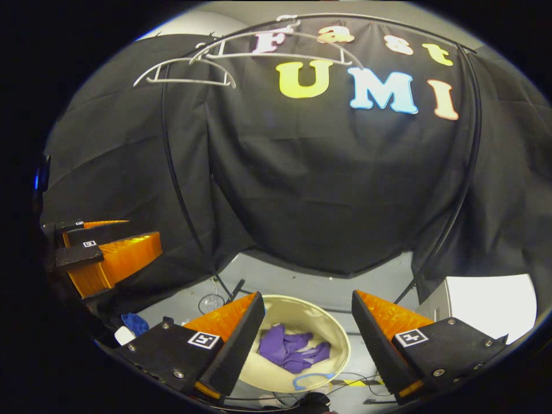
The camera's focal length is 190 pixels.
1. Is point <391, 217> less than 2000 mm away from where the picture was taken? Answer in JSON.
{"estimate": true}
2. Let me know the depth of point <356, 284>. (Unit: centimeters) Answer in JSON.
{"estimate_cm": 97.0}
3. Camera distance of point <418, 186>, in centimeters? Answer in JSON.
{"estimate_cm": 75.4}
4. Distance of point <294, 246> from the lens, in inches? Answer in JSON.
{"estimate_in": 44.8}
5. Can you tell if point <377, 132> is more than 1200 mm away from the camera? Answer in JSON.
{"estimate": false}
